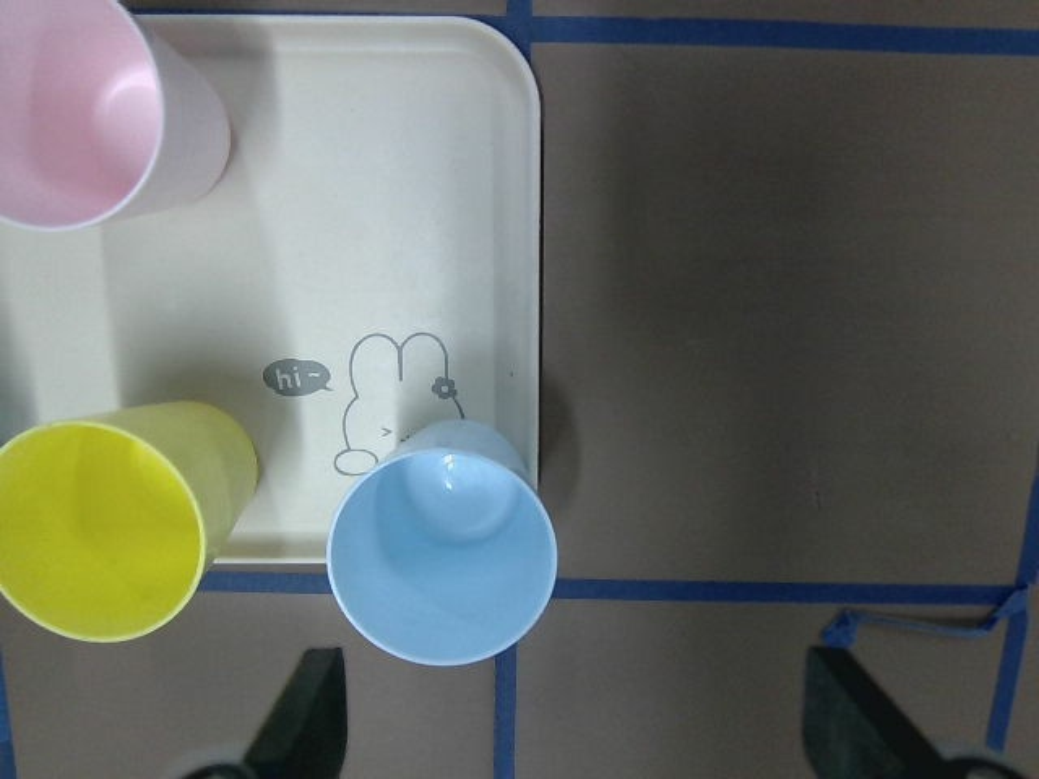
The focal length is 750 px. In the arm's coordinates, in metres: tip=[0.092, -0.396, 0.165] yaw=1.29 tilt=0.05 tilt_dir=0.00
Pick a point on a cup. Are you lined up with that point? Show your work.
Cup: at (120, 502)
Where the gripper would land: (548, 457)
Error right in the picture ~ -0.175 m
Error up in the picture ~ -0.007 m
Picture right, in the arm's axes = (cos(yaw), sin(yaw)) = (cos(1.29), sin(1.29)) = (0.277, 0.961)
Picture up, in the arm's axes = (-sin(yaw), cos(yaw)) = (-0.961, 0.277)
Move = error right * picture right + error up * picture up = -0.175 * (0.277, 0.961) + (-0.007) * (-0.961, 0.277) = (-0.042, -0.170) m
Target = tip + move = (0.092, -0.396) + (-0.042, -0.170) = (0.050, -0.566) m
Length of the move = sqrt((-0.042)**2 + (-0.170)**2) = 0.175 m
Lined up (within 0.02 m)? 0.175 >= 0.02, so no
